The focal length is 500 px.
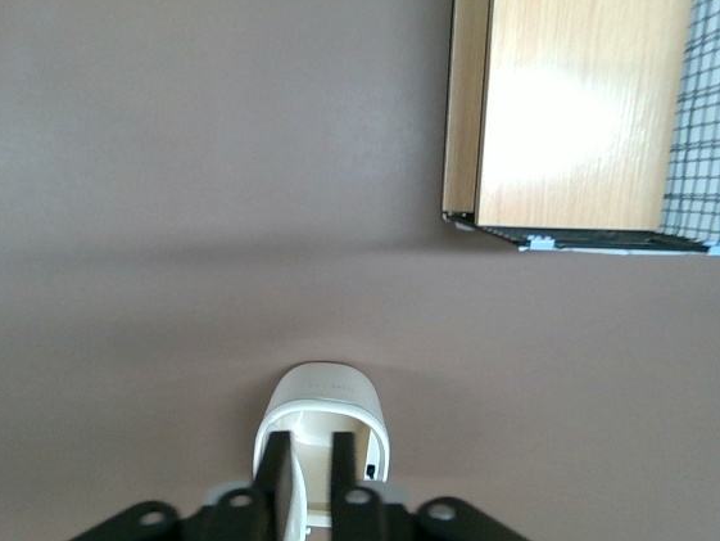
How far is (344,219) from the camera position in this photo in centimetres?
57.4

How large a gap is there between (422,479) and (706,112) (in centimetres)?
50.3

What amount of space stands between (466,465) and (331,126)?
454mm

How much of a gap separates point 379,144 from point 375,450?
1.074 feet

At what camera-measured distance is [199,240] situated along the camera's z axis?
0.573 m

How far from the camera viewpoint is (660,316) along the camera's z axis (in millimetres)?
610

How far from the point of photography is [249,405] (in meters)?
0.612

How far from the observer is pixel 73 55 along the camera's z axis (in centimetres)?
53.2

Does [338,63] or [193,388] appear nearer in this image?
[338,63]

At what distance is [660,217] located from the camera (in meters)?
0.422

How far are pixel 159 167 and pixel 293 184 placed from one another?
15.3 centimetres

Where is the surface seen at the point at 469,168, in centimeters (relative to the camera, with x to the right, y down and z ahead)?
(9.9, -9.3, 45.5)

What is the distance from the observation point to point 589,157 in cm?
41.1

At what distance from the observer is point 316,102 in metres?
0.550

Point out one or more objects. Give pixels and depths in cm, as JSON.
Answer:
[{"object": "open can", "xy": [322, 410], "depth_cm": 47.0}]

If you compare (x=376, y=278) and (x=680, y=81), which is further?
(x=376, y=278)

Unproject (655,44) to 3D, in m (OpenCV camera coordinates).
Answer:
(0.234, -0.180, 0.397)

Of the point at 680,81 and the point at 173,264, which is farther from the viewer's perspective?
the point at 173,264
